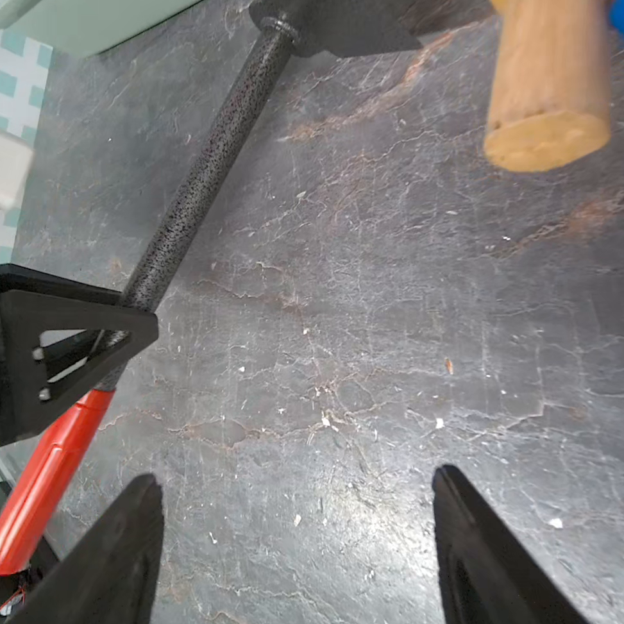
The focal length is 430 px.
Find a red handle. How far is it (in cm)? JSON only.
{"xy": [54, 470], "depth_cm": 24.1}
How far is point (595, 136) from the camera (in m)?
0.09
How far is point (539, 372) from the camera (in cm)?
17.7
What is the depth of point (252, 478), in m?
0.27
